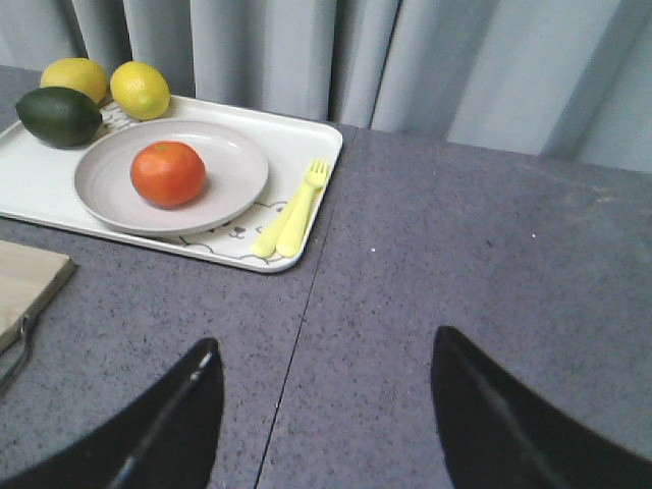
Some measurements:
How far do I need to slide sideways to line up with the orange? Tell me briefly.
Around 155 mm to the left.

Is the wooden cutting board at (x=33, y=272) at a distance of less than 580 mm from the tips of the gripper fingers? Yes or no?
Yes

would 550 mm of forward travel leave the gripper short of the orange
Yes or no?
No

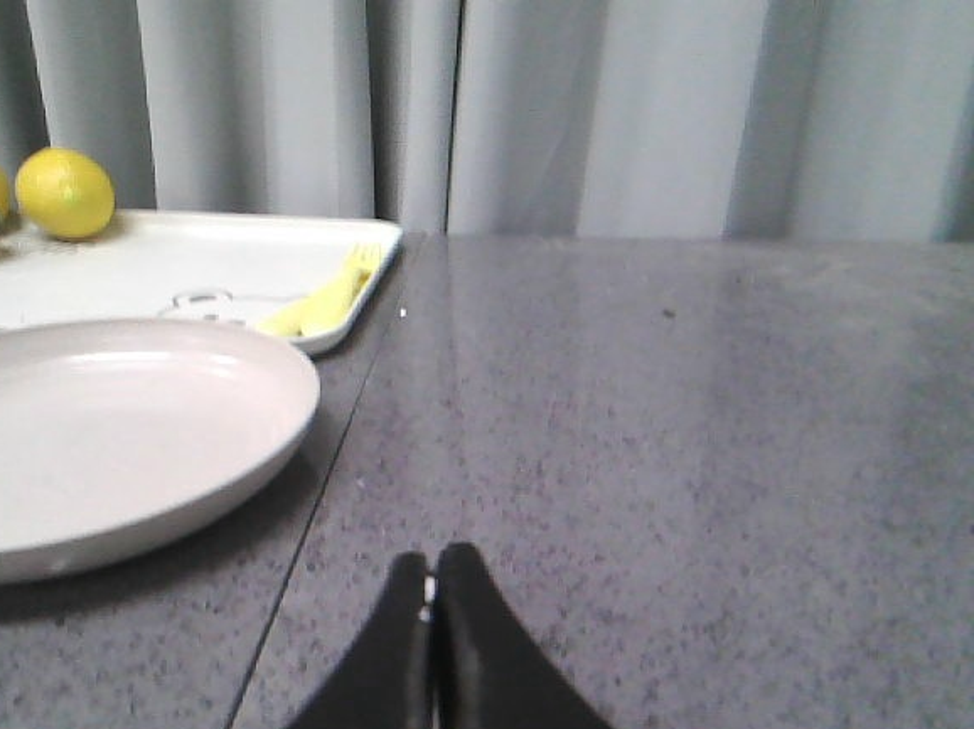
How far do I need to slide sideways to line up with the plate at (x=69, y=446)? Tell me briefly.
Around 155 mm to the left.

would 280 mm of forward travel leave the gripper short of the plate at (x=69, y=446)
Yes or no?
No

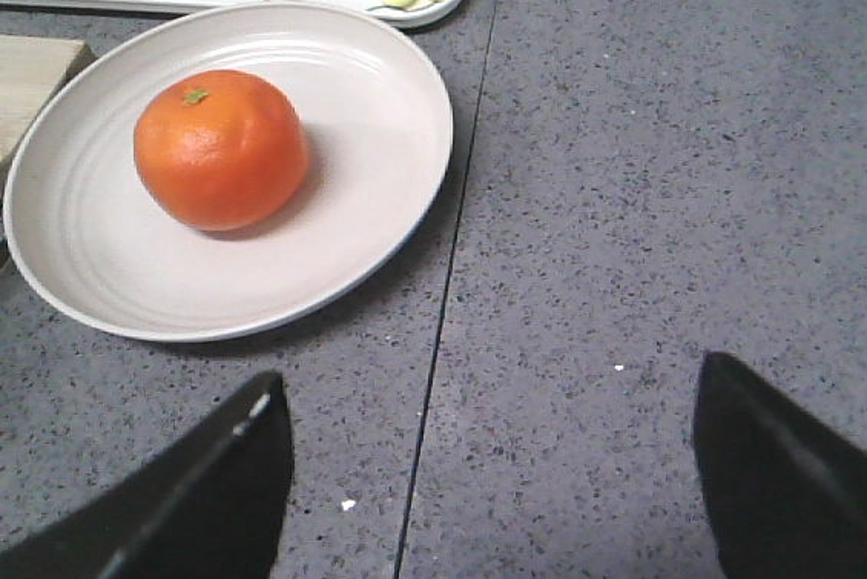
How far do I need to slide sideways to line up with the orange? Tell me briefly.
Around 113 mm to the left.

would 300 mm of forward travel leave the gripper short of the orange
Yes or no?
No

